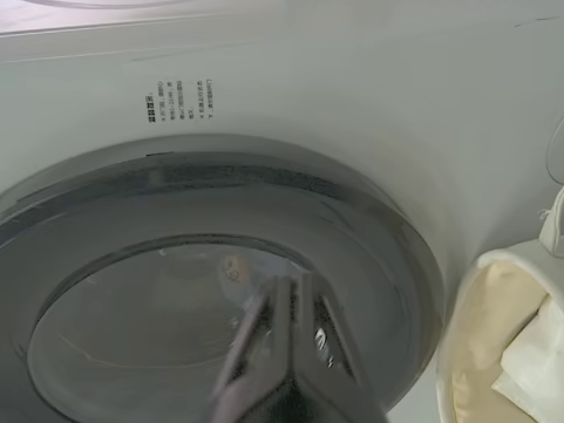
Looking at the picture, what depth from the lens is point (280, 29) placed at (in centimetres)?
39.6

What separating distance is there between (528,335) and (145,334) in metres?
0.412

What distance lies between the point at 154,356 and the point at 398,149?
36.8 cm

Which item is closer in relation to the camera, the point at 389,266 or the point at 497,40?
the point at 497,40

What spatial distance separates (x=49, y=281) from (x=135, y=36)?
212 mm

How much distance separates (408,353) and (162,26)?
1.268 feet

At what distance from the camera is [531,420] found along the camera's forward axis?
2.070ft

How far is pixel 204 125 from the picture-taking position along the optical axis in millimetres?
414

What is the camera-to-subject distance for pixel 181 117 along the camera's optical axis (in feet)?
1.331

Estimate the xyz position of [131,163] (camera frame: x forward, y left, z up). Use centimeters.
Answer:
(39.5, 10.2, 3.3)

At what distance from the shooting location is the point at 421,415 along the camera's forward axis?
29.18 inches

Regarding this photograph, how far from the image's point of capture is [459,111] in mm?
450

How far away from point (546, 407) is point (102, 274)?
0.475m

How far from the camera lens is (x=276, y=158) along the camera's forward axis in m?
0.405

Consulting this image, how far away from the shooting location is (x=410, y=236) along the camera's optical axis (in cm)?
46.9

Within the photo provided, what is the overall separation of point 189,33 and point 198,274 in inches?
12.11

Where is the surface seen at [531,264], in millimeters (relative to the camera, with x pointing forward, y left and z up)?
(435, -191, -40)

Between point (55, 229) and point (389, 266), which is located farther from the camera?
point (389, 266)

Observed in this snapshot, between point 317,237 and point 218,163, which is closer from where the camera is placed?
point 218,163

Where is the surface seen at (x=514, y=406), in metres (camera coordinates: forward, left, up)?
(0.639, -0.261, -0.219)

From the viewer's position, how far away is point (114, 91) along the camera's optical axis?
15.15 inches
